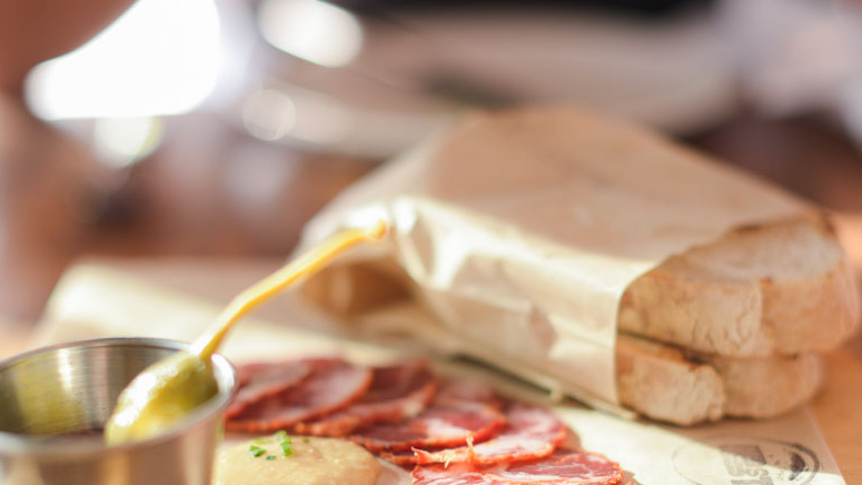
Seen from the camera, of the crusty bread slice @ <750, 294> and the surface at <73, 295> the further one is the surface at <73, 295>.
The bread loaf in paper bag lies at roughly 411 mm from the camera.
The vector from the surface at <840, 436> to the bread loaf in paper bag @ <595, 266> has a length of 84 mm.
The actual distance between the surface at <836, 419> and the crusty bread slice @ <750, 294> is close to 48 mm.
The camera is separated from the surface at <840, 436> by 400 mm.
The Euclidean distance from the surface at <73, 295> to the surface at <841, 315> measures 263 mm.
